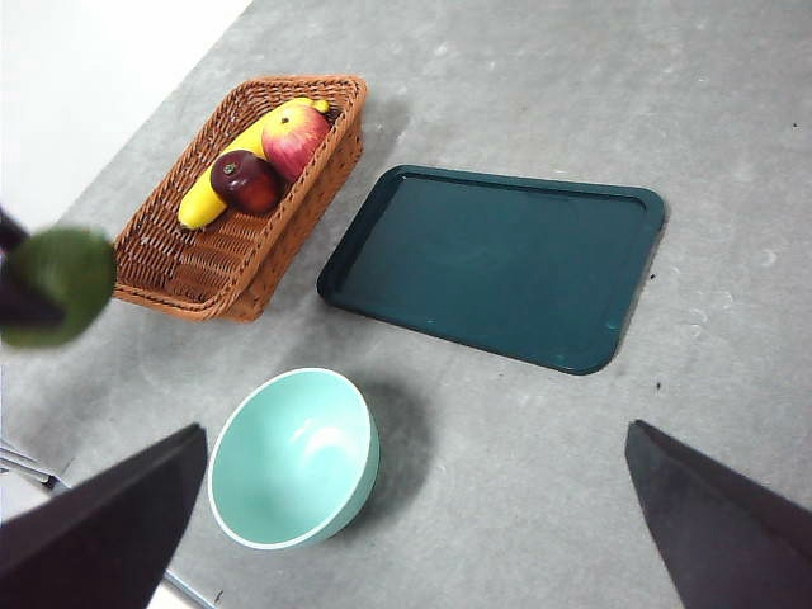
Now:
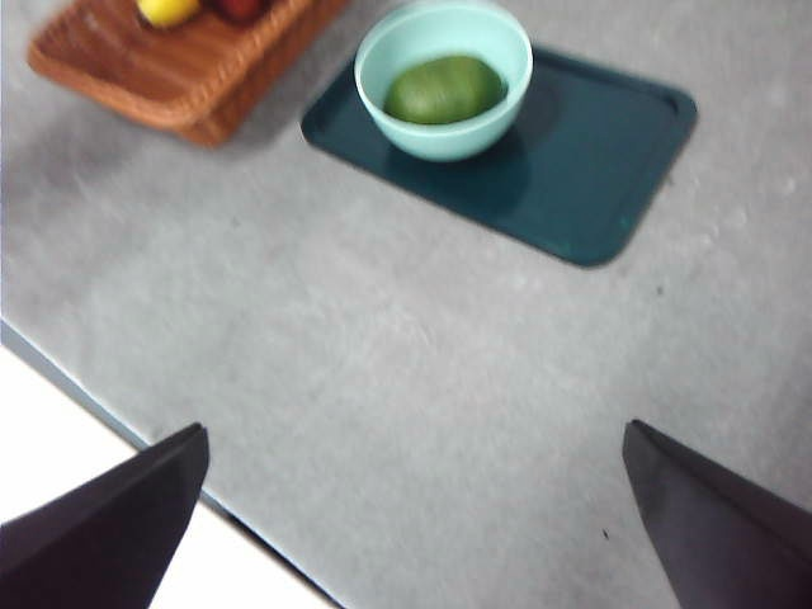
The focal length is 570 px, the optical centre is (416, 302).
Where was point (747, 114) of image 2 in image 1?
[715, 197]
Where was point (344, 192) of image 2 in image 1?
[359, 340]
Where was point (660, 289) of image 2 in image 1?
[658, 384]
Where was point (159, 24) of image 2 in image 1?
[196, 227]
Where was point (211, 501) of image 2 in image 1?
out of view
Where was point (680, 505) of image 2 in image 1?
on the gripper
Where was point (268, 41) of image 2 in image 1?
[281, 223]
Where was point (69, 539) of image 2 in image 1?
on the gripper
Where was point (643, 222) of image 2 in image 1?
[632, 320]
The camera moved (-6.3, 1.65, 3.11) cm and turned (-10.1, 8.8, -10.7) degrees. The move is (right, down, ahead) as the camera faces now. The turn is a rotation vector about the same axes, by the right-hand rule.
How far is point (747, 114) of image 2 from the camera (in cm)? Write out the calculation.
Same point in image 1: (715, 197)
Lens distortion: small
Without the rotation = (715, 197) rotated by (10.1, -8.8, 10.7) degrees = (643, 149)
Parallax in x = 643 - 747 = -104 px
Pixels from centre = 643 - 416 = 227 px
Depth = (focal length * move right - pixels from centre * move ahead) / parallax = (570 * (-6.3) - 227 * 3.11) / (-104) = (-3591 - 705.97) / (-104) = -4296.97 / (-104) = 41.3 cm
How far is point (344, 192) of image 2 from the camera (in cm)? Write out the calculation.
Same point in image 1: (359, 340)
Lens distortion: small
Without the rotation = (359, 340) rotated by (10.1, -8.8, 10.7) degrees = (271, 219)
Parallax in x = 271 - 344 = -73 px
Pixels from centre = 271 - 416 = -145 px
Depth = (focal length * move right - pixels from centre * move ahead) / parallax = (570 * (-6.3) - (-145) * 3.11) / (-73) = (-3591 - (-450.95)) / (-73) = -3140.05 / (-73) = 43.0 cm
